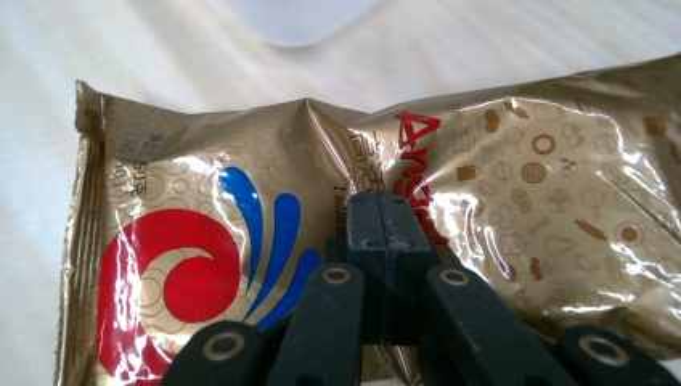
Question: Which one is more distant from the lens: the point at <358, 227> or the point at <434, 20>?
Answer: The point at <434, 20>.

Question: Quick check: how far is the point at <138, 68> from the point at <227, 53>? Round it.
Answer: ~3 cm.

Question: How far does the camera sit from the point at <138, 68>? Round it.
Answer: ~13 cm.

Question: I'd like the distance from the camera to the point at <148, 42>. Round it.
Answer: ~14 cm.

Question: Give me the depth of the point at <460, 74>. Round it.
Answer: ~14 cm.

